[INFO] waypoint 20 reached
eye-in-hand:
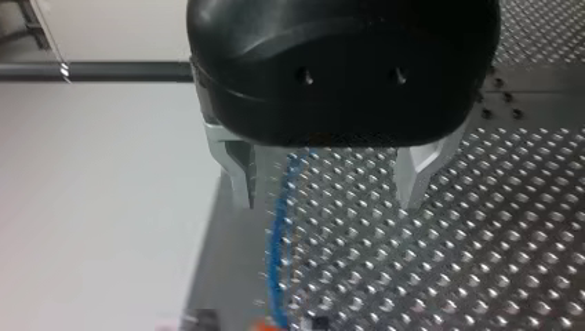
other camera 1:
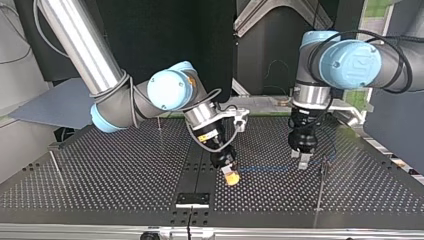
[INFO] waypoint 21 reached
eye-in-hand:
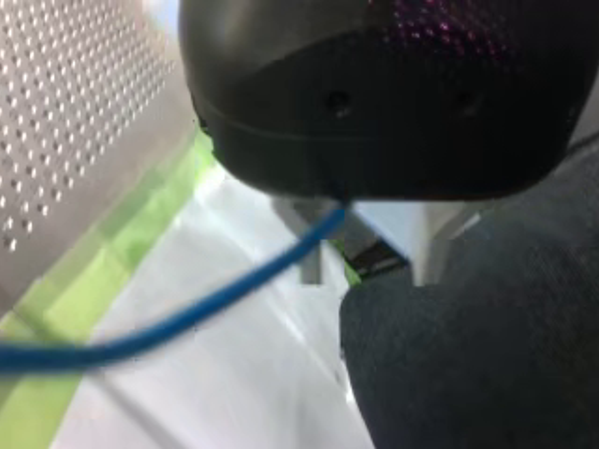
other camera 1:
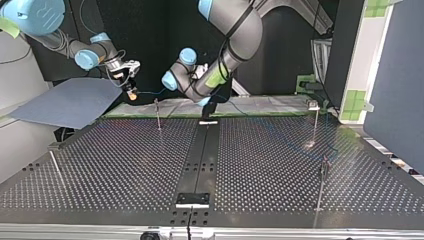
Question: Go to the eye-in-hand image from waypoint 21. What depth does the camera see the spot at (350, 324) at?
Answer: 0.713 metres

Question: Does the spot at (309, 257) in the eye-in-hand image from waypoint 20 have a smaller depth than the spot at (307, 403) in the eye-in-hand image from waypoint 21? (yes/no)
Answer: Yes

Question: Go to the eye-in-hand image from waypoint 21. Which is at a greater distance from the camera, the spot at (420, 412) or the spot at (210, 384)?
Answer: The spot at (420, 412)

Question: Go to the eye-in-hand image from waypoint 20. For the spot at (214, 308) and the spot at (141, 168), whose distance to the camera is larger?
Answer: The spot at (141, 168)

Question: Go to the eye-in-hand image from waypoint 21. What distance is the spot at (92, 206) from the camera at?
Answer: 0.403 metres

